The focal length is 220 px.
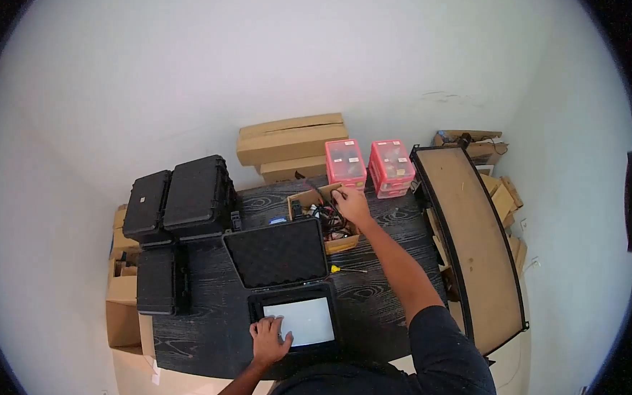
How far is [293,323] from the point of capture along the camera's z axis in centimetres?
60.6

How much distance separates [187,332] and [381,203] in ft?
3.04

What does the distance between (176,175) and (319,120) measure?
2.512 ft

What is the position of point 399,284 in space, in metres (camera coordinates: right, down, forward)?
(0.187, 0.191, 0.438)

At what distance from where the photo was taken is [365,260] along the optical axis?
2.541ft

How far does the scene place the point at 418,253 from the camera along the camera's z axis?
30.42 inches

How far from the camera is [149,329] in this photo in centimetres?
61.7

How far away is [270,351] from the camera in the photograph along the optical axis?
20.11 inches

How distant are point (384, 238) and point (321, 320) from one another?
1.078 feet

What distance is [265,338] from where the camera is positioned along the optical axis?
0.53 m

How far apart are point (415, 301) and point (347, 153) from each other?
0.62 metres

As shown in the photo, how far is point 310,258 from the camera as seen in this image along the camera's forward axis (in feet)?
2.02

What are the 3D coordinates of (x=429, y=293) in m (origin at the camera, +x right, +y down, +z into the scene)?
(0.240, 0.199, 0.386)

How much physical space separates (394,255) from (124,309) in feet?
4.67

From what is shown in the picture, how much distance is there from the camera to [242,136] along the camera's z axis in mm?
1111

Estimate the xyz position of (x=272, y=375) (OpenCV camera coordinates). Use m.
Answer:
(-0.138, 0.606, 0.555)

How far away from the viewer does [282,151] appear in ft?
3.54

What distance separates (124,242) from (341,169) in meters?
1.74
